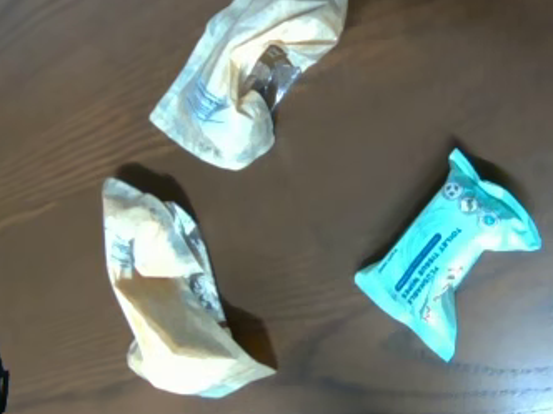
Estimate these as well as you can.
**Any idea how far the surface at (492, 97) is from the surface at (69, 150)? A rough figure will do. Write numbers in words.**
Sixteen inches.

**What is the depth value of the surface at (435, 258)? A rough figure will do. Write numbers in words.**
Fourteen inches.

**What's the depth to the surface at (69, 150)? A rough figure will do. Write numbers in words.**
Twenty-two inches.

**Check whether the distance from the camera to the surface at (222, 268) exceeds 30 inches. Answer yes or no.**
No.

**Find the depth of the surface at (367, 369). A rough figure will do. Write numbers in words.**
Seventeen inches.

